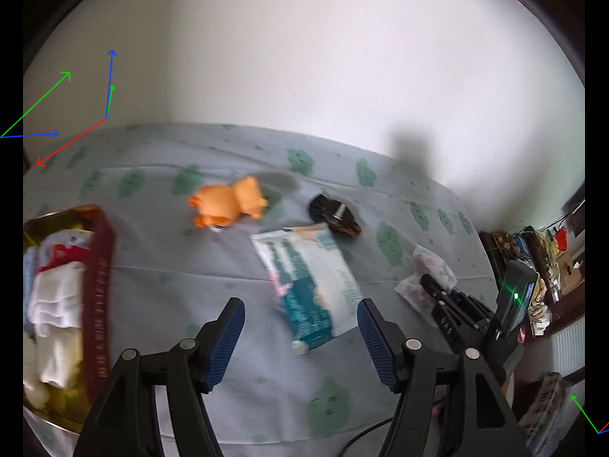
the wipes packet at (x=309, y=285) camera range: 20.4 cm.
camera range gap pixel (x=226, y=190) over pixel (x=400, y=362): 16.4 cm.
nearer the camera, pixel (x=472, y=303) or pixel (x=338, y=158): Pixel (x=472, y=303).
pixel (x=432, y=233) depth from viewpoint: 35.5 cm.
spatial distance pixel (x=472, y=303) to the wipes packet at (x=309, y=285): 22.0 cm.
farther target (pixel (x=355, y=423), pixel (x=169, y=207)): Pixel (x=169, y=207).
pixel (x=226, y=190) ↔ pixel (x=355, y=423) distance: 28.8 cm.
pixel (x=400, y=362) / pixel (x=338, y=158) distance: 37.9 cm.
